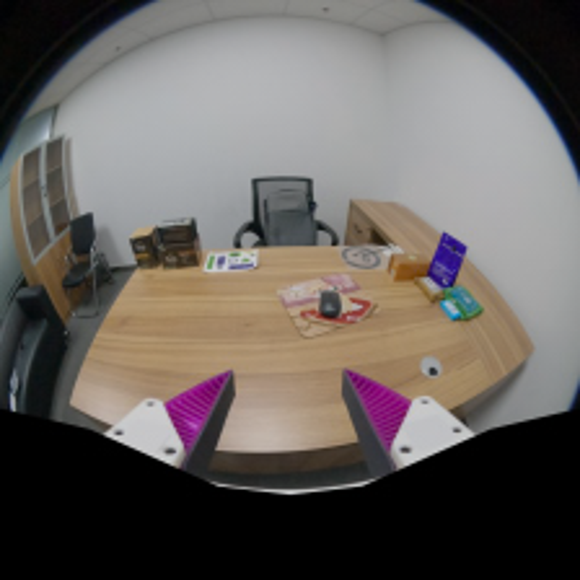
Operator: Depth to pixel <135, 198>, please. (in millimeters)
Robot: 1609 millimeters
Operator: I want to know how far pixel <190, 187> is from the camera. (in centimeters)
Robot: 167.2 centimeters
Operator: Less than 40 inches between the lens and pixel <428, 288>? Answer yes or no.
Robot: Yes
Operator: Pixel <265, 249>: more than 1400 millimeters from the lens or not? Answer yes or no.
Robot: No
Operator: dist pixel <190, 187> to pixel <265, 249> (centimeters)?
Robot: 130.8 centimeters
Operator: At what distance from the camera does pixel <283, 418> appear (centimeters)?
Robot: 38.8 centimeters
